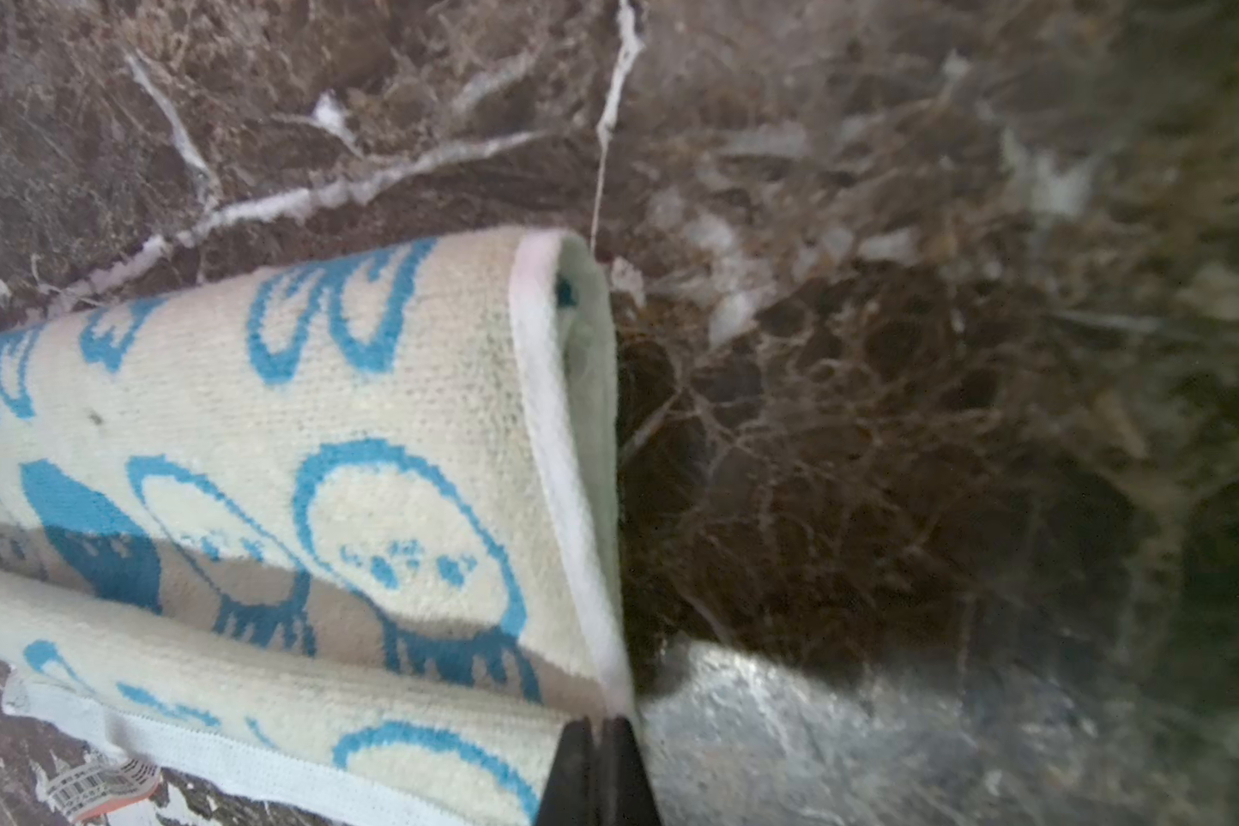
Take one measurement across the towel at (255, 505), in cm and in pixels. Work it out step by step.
Actual span ≈ 13.1 cm
Edge pixels: (212, 285), (316, 810)
Span in the image = √((316 − 212)² + (810 − 285)²) = 535 px
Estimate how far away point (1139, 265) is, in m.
0.073
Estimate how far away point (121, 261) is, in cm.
15.5
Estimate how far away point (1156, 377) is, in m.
0.075
